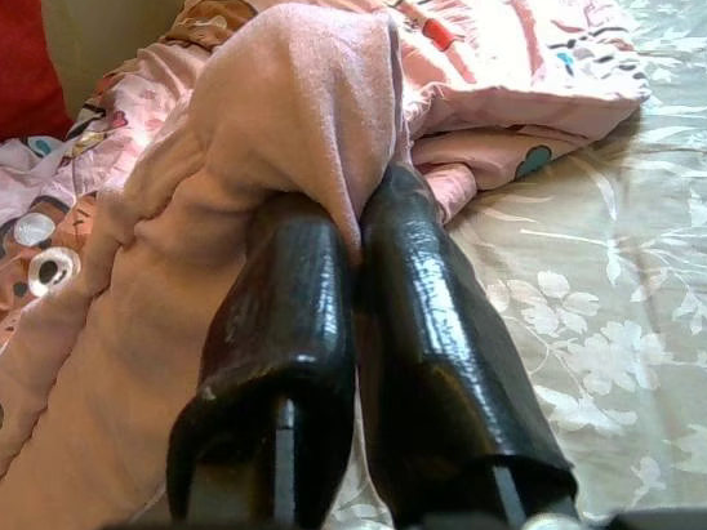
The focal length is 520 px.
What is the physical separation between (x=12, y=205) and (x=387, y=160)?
588 millimetres

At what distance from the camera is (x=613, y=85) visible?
2.046 feet

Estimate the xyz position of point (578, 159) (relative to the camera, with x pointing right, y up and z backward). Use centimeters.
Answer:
(24.5, 11.6, -57.2)

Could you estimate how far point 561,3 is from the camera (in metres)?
0.763

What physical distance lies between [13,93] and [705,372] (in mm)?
786

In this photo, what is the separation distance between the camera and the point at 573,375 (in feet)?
1.346

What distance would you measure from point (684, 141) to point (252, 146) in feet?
2.117

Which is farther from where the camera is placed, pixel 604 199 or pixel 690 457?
pixel 604 199

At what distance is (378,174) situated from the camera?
0.083 metres

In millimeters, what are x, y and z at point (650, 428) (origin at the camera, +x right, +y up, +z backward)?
(215, -119, -383)

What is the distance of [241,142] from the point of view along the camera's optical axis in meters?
0.079

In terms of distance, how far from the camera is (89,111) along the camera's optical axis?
78.7cm

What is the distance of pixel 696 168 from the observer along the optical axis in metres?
0.556

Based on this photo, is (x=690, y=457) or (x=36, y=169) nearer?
(x=690, y=457)

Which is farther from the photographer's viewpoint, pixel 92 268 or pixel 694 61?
pixel 694 61

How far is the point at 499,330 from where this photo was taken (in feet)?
0.235

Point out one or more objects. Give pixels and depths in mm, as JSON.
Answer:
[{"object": "pink cartoon blanket", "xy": [292, 97], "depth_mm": 73}]

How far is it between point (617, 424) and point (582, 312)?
0.099 metres
